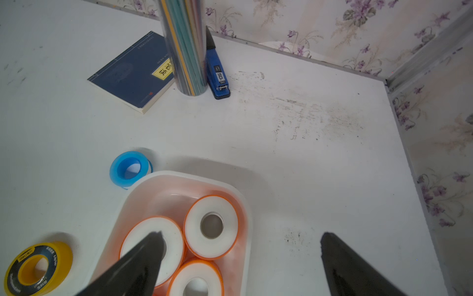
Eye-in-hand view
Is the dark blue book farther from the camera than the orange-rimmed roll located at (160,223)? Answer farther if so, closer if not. farther
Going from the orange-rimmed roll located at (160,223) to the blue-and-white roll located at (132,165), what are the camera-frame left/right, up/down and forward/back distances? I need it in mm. left by 82, then up by 58, then forward by 75
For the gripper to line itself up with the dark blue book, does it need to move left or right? left
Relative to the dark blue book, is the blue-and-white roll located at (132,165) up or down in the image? down
